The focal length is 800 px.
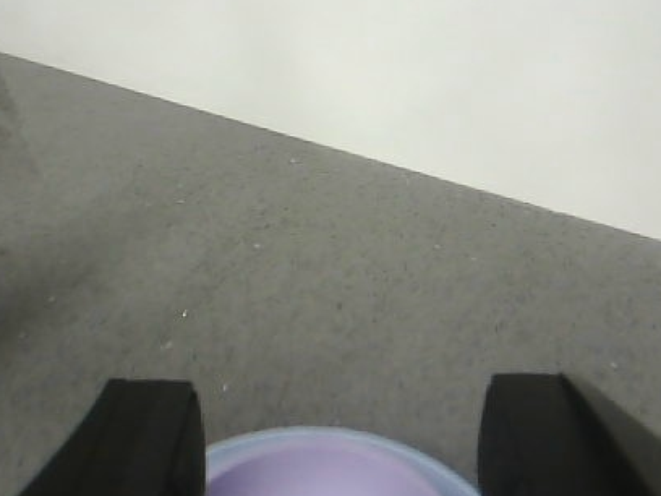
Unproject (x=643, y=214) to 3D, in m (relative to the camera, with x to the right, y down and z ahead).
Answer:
(0.233, -0.025, 0.594)

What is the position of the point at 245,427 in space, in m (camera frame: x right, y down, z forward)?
(-0.050, 0.106, 0.478)

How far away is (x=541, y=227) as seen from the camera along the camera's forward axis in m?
0.619

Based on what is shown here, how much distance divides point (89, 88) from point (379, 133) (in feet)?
1.178

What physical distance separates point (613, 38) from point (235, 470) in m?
0.378

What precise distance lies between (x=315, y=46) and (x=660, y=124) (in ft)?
0.969

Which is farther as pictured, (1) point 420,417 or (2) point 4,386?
(2) point 4,386

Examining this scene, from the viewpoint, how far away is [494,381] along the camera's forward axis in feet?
0.372

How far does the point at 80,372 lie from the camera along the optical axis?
526 mm

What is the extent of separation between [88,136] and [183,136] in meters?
0.096

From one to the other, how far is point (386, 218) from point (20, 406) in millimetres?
299

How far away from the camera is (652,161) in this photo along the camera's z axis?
0.569 m

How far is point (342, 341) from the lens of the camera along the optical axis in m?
0.532

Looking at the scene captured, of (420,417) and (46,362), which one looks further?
(46,362)

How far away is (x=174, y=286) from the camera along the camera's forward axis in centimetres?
59.1

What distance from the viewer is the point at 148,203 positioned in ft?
2.246

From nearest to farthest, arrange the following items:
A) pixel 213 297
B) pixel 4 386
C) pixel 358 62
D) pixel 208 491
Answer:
pixel 208 491, pixel 4 386, pixel 213 297, pixel 358 62

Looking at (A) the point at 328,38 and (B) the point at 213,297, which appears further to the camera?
(A) the point at 328,38

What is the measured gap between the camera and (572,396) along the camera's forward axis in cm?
10.8

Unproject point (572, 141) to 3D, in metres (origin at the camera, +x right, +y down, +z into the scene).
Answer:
(0.182, -0.080, 0.598)

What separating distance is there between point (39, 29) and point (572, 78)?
0.619 meters

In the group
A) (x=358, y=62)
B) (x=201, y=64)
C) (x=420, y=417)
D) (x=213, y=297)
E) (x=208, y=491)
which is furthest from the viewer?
(x=201, y=64)

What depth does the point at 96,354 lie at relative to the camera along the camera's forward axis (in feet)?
1.768
